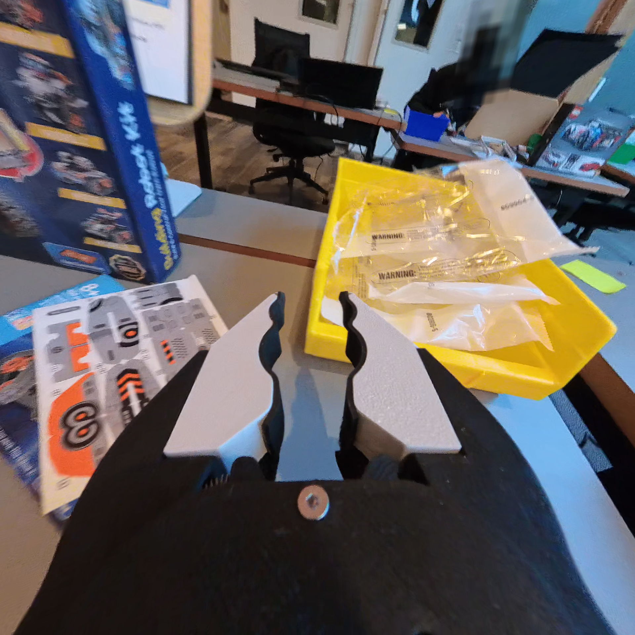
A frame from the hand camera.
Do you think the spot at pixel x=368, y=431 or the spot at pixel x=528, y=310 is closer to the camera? spot at pixel x=368, y=431
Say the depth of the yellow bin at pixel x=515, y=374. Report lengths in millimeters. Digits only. 207
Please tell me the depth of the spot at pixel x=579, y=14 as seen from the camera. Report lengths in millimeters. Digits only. 2559
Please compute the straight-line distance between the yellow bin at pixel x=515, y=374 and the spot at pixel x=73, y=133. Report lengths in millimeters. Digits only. 359
